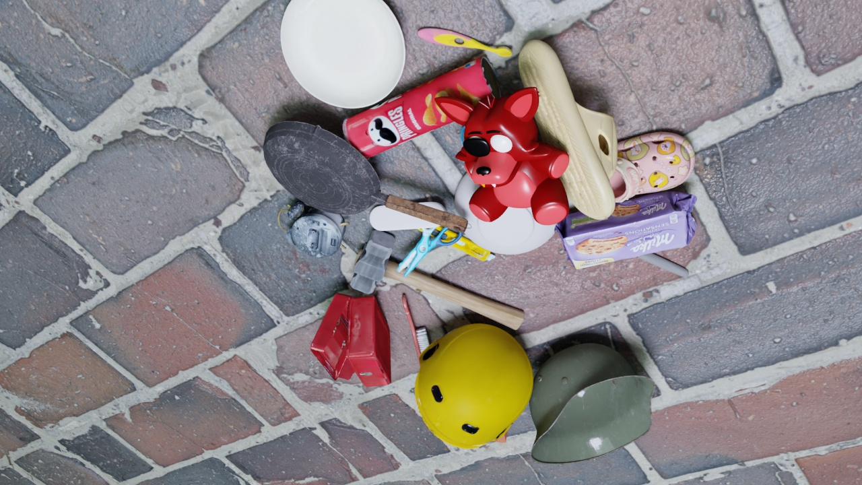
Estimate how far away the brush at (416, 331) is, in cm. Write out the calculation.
Opposite edges: (402, 293), (419, 355)
Actual size across the line of sight ~ 12.4 cm
Apparent size = sqrt((419 - 402)**2 + (355 - 293)**2) = 64 px
Focal length ~ 620 px
Depth = focal length * actual size / apparent size = 620 * 12.4 / 64 = 120.1 cm
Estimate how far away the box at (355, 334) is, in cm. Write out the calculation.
Opposite edges: (367, 295), (367, 387)
Actual size across the line of sight ~ 16.9 cm
Apparent size = 387 - 295 = 92 px
Depth = focal length * actual size / apparent size = 620 * 16.9 / 92 = 113.9 cm
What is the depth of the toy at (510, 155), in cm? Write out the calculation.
Opposite edges: (535, 87), (535, 221)
Actual size across the line of sight ~ 18.2 cm
Apparent size = 221 - 87 = 134 px
Depth = focal length * actual size / apparent size = 620 * 18.2 / 134 = 84.2 cm
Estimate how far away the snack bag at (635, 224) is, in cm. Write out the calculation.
Opposite edges: (557, 228), (695, 199)
Actual size across the line of sight ~ 22.0 cm
Apparent size = sqrt((695 - 557)**2 + (228 - 199)**2) = 141 px
Depth = focal length * actual size / apparent size = 620 * 22.0 / 141 = 96.7 cm
